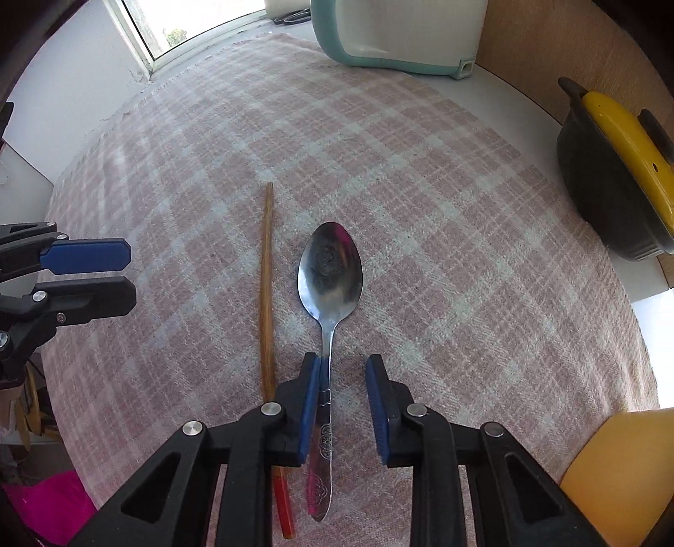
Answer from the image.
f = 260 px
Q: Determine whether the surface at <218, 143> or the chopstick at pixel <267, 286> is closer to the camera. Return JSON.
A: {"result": "chopstick at pixel <267, 286>"}
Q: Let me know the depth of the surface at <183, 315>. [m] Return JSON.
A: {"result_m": 0.142}
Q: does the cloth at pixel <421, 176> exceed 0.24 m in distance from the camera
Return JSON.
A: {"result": false}
